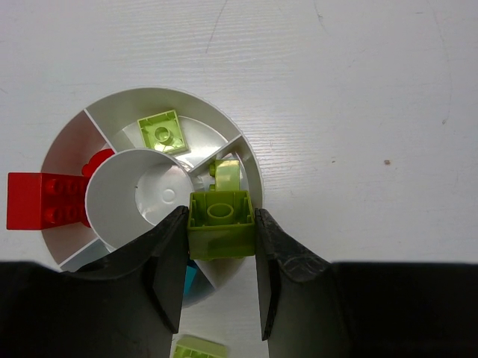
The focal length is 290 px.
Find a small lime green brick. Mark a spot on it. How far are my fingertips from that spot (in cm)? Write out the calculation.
Where the fingertips would meet: at (222, 214), depth ≈ 14.9 cm
Small lime green brick: at (221, 227), depth ≈ 13.6 cm
Ahead = object depth − fingertip depth = 13.6 − 14.9 = -1.3 cm
Right of the fingertips ≈ 0.0 cm
Down from the fingertips ≈ 0.5 cm
Straight-line distance = √(ahead² + right² + down²) = √((-1.3)² + 0.0² + 0.5²) = 1.4 cm
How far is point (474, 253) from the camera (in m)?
0.295
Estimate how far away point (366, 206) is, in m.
0.291
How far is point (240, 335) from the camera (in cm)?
28.5
